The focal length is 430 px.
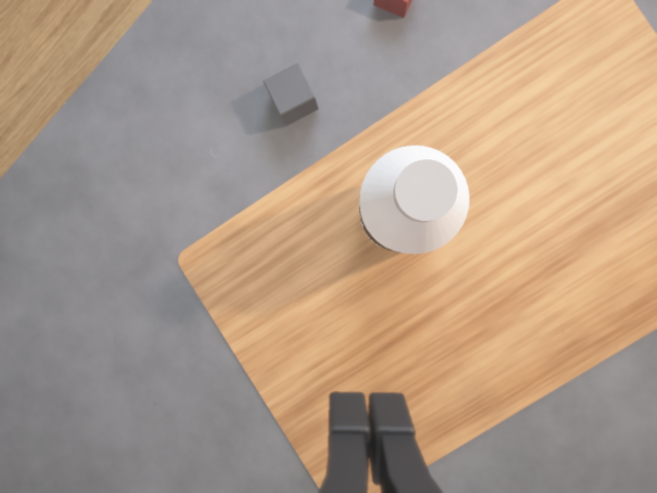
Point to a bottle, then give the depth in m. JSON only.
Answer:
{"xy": [415, 199], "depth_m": 0.209}

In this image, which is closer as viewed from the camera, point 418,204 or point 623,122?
point 418,204

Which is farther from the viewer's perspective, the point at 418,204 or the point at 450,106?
the point at 450,106

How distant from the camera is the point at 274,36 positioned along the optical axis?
0.37m

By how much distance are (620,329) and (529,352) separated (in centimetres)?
7.5

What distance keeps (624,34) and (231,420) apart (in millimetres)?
459

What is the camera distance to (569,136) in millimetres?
351

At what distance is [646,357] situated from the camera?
350mm

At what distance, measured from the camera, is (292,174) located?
0.37 m

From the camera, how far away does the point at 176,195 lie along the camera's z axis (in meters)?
0.38

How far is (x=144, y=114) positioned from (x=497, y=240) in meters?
0.32

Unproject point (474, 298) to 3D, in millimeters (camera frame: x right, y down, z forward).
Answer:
(122, 43, 357)

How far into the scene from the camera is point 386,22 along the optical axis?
0.36m

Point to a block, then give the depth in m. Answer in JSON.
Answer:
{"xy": [291, 95], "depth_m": 0.338}

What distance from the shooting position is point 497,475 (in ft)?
1.18

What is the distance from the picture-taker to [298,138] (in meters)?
0.37

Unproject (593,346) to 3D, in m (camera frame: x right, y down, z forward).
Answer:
(0.217, 0.082, 0.351)

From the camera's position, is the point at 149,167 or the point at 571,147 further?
the point at 149,167

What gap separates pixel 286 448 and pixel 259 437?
2.6 cm
